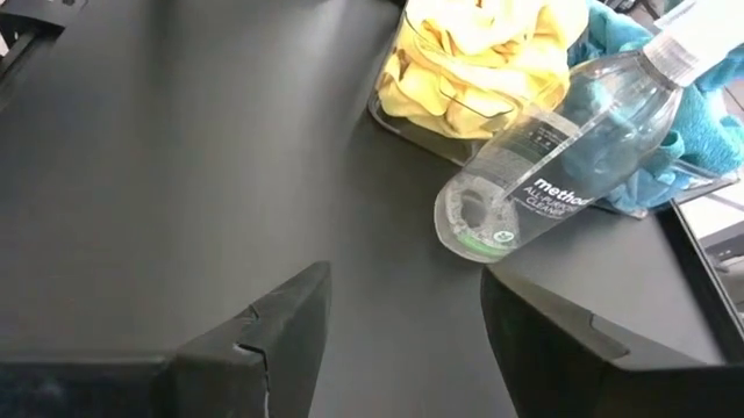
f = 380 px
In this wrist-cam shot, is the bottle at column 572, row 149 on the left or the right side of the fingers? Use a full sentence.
The side of the gripper that the bottle at column 572, row 149 is on is the right.
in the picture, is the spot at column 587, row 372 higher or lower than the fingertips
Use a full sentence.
The spot at column 587, row 372 is lower in the picture.
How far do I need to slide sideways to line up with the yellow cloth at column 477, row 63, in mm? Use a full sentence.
Measured left/right from the fingertips, the yellow cloth at column 477, row 63 sits 84 millimeters right.
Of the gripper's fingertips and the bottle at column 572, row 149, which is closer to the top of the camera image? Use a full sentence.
The bottle at column 572, row 149 is nearer the top of the camera image than the gripper's fingertips.
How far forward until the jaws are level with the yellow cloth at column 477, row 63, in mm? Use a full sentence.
Only counting the approach direction, the yellow cloth at column 477, row 63 is forward of the fingertip plane by 279 millimeters.
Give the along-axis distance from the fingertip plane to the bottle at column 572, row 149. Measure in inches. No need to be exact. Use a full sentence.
The approach-axis offset between the TCP and the bottle at column 572, row 149 is 6 inches.
